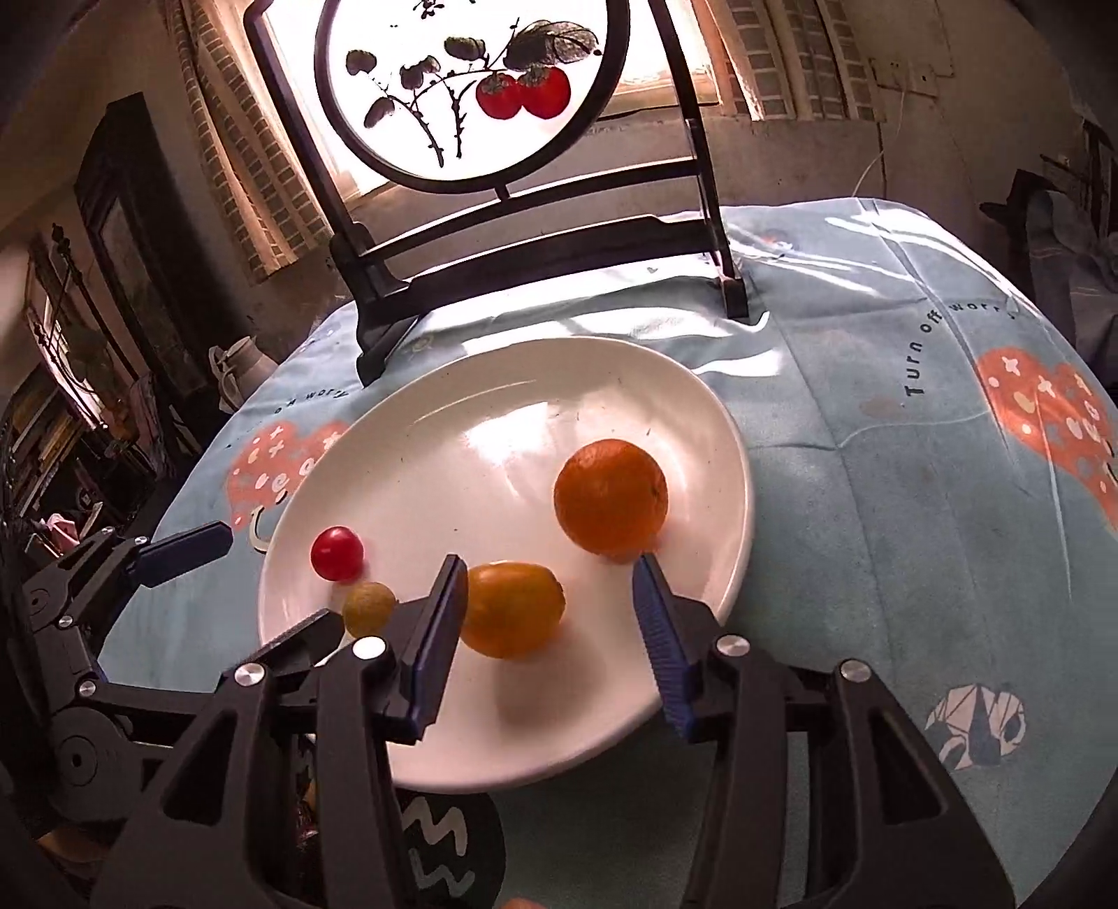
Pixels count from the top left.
Prompt: If every pixel's x is replaced by the image width minus x, which side of the cherry tomato @ (335, 550) does the orange @ (611, 490) land on, left or right?
Response: left

Prompt: If the photo were rotated 90 degrees clockwise, would the cherry tomato @ (335, 550) appear above or below the orange @ (611, 490)?
Response: above

